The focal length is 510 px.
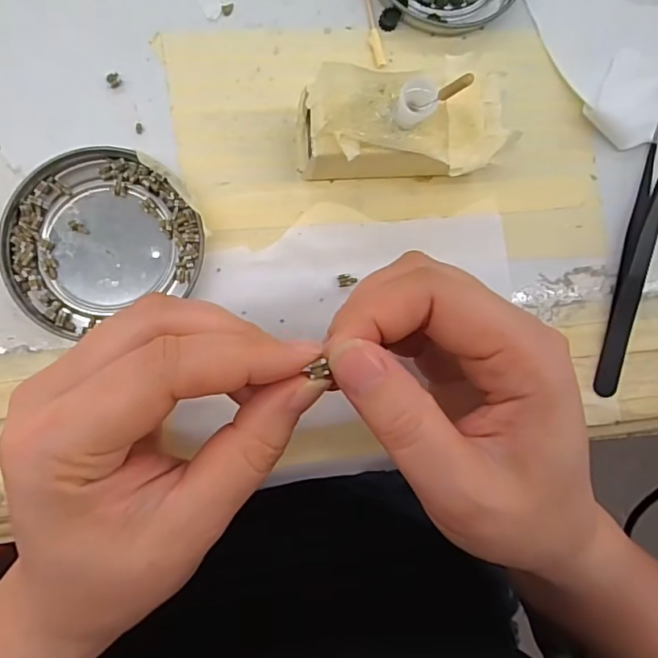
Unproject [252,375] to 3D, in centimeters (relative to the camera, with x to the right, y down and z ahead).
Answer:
(-2.1, 1.2, 14.1)

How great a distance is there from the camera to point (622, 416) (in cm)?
24.3

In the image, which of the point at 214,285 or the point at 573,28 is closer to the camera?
the point at 214,285

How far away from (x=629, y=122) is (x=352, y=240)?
14.4cm

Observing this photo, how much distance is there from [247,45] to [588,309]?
0.199 m

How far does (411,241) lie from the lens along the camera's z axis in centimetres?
23.1

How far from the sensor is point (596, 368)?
0.791ft

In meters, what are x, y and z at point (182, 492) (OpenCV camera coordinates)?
(-0.042, 0.046, 0.150)

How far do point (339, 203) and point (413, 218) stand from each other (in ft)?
0.113

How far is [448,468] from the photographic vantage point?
5.91 inches

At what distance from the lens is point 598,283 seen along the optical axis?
0.243 m

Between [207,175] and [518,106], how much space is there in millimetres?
148

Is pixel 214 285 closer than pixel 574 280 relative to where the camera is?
Yes

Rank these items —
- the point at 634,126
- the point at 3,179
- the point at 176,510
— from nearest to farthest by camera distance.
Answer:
the point at 176,510 → the point at 3,179 → the point at 634,126

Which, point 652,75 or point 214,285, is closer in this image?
point 214,285

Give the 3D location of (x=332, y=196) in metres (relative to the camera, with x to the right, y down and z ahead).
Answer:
(0.001, -0.060, 0.226)

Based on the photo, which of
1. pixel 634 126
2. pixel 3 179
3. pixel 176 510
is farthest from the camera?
pixel 634 126

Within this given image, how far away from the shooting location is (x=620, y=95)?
0.236 m

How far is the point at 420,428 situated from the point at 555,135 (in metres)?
0.172

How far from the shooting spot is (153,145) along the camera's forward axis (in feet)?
0.710

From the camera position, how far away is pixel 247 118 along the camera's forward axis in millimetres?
223

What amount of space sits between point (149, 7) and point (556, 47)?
19.2 centimetres

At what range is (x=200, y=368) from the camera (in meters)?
0.135
